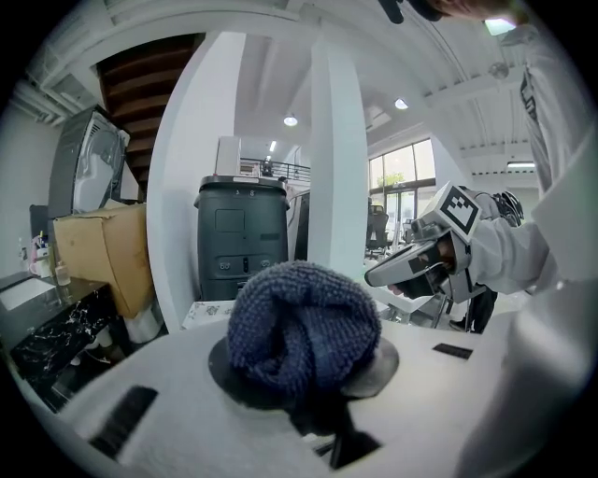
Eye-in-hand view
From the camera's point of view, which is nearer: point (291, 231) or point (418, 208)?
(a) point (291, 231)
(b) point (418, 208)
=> (a)
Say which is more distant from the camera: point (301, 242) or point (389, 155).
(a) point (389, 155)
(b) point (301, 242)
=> (a)
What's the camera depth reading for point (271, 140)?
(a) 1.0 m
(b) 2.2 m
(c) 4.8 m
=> (c)
